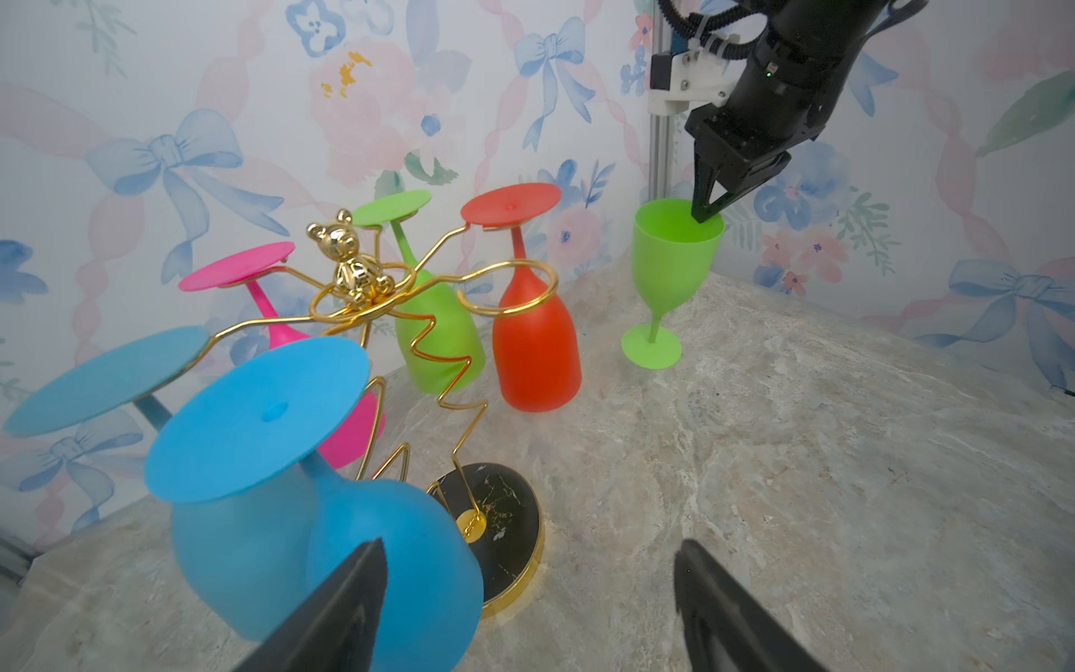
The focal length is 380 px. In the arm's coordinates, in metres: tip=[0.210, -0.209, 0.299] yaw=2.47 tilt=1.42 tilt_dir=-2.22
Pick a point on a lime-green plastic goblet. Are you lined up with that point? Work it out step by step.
Lime-green plastic goblet: pixel (673, 246)
Going straight down, the gripper lands: below the image
Gap right in the image ≈ 0.136 m
Gap up in the image ≈ 0.296 m
Image right, in the arm's axes = (cos(yaw), sin(yaw)) = (cos(2.47), sin(2.47)) = (-0.783, 0.622)
Image up, in the arm's axes = (-sin(yaw), cos(yaw)) = (-0.622, -0.783)
Move = gap right × image right + gap up × image up = 0.136 × (-0.783, 0.622) + 0.296 × (-0.622, -0.783) = (-0.291, -0.147) m
Goal = tip + move = (0.210, -0.209) + (-0.291, -0.147) = (-0.081, -0.356) m
Distance to move = √((-0.291)² + (-0.147)²) = 0.326 m
Lined up (within 0.02 m)? 0.326 ≥ 0.02, so no
